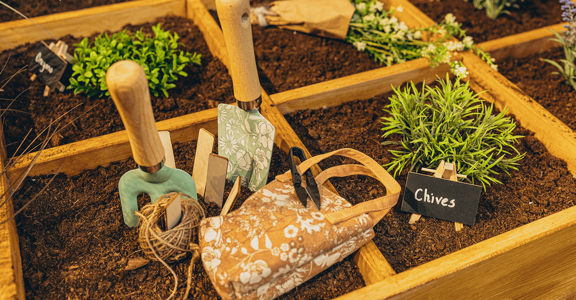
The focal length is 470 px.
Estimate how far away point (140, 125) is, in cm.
43.2
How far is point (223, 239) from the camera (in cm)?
47.2
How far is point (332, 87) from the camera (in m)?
0.743
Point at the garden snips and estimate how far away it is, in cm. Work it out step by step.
Pixel: (298, 179)
Edge pixels: (292, 147), (318, 210)
Apparent size = sqrt((318 - 292)^2 + (210 - 147)^2) = 68 px
Physical size: about 7.7 cm
Distance = focal length * physical size / apparent size = 470 * 7.7 / 68 = 53.2 cm
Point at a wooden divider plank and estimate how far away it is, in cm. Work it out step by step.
Pixel: (110, 147)
Edge pixels: (8, 173), (215, 120)
Apparent size = sqrt((215 - 8)^2 + (173 - 120)^2) = 214 px
Physical size: about 29.3 cm
Distance = focal length * physical size / apparent size = 470 * 29.3 / 214 = 64.4 cm
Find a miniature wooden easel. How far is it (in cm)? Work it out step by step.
Pixel: (444, 174)
Edge pixels: (415, 222), (449, 162)
Apparent size = sqrt((449 - 415)^2 + (222 - 162)^2) = 69 px
Physical size: about 8.5 cm
Distance = focal length * physical size / apparent size = 470 * 8.5 / 69 = 57.9 cm
